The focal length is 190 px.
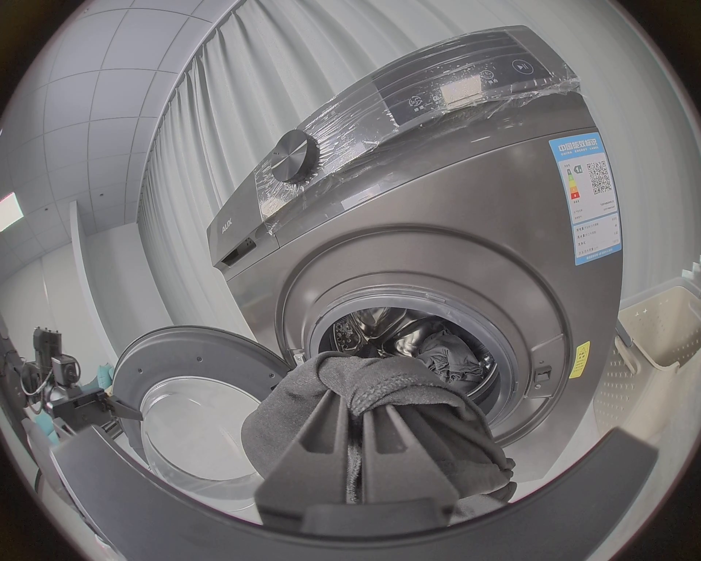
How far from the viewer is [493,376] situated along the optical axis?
25.7 cm

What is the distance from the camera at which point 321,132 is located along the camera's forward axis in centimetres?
16.9

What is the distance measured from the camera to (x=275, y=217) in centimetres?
22.7

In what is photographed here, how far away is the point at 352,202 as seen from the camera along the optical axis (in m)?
0.183

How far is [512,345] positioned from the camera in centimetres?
16.9

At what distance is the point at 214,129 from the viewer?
873 millimetres

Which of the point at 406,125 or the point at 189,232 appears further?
the point at 189,232

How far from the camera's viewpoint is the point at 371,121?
5.61 inches

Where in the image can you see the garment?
(366, 388)

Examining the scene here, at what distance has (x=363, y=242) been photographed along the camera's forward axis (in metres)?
0.204

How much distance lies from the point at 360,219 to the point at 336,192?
38 mm

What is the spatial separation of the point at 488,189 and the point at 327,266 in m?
0.192

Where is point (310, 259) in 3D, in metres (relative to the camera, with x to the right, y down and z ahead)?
(-0.053, -0.027, 0.242)

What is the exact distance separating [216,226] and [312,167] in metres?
0.262

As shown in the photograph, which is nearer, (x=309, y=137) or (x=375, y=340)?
(x=309, y=137)

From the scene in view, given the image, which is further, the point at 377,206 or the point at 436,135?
the point at 377,206

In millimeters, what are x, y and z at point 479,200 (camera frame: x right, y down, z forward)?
(108, -68, 135)

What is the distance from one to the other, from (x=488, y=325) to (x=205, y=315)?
7.589 ft
